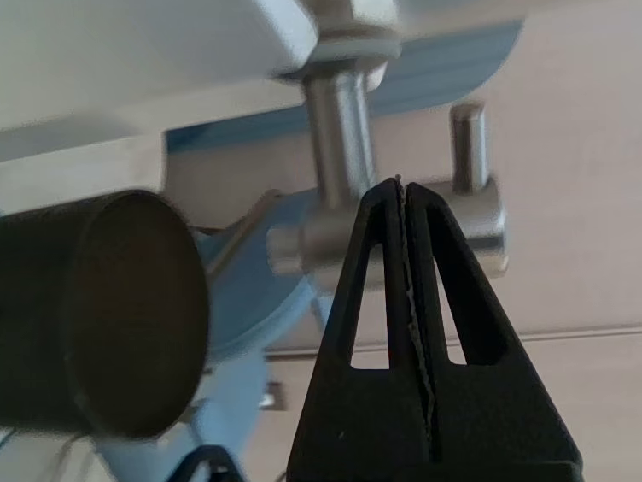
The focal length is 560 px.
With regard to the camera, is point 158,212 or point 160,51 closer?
point 160,51

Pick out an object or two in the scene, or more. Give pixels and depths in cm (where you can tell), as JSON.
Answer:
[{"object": "tap", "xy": [475, 217]}, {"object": "cup", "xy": [15, 310], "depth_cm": 15.9}]

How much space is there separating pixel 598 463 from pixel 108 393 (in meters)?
1.261

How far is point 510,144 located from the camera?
0.999 meters

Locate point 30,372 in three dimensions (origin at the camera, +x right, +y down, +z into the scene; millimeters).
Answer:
(-80, 36, 158)

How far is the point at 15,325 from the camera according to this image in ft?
0.519

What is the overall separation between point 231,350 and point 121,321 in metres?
0.555

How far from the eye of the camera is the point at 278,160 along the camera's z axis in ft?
4.225

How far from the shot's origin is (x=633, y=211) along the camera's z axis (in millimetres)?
974

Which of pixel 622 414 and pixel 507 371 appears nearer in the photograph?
pixel 507 371

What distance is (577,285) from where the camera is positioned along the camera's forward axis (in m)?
1.053

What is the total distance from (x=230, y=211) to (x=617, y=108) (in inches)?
34.13

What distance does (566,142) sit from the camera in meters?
0.968

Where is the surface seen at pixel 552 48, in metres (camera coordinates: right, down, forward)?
(0.398, -0.330, 0.923)

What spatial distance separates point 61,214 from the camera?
176 millimetres

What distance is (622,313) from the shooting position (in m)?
1.044

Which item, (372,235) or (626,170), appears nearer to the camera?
(372,235)
